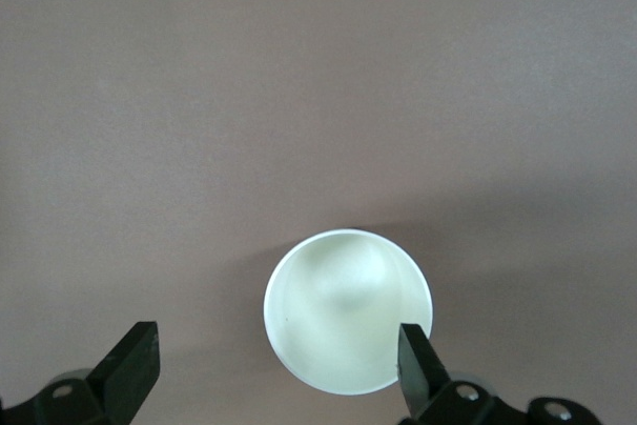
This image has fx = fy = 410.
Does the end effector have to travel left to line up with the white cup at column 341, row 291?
no
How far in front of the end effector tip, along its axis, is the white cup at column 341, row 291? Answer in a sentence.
The axial distance from the jaws to the white cup at column 341, row 291 is 101 mm.
